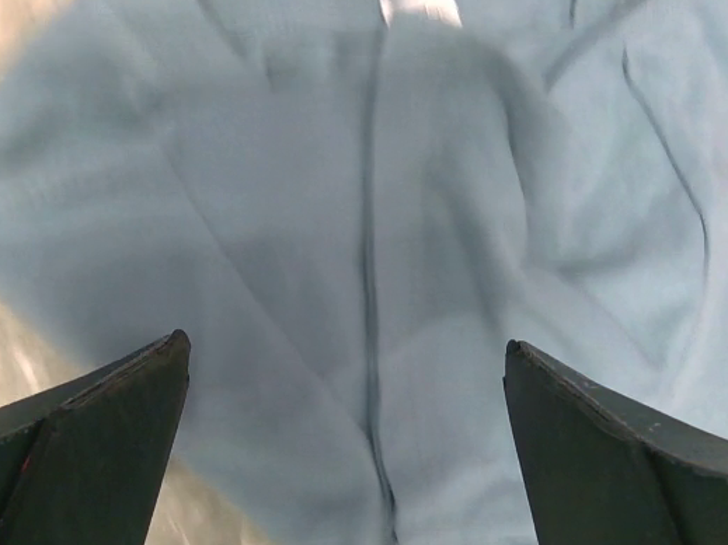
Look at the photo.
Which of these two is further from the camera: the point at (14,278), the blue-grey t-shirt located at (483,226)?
blue-grey t-shirt located at (483,226)
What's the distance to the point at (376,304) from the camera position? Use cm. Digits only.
20.5
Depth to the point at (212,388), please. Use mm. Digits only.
186
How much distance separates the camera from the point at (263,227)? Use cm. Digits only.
18.7
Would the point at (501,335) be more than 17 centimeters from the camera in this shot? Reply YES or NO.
YES
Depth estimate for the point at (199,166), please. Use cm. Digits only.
17.7
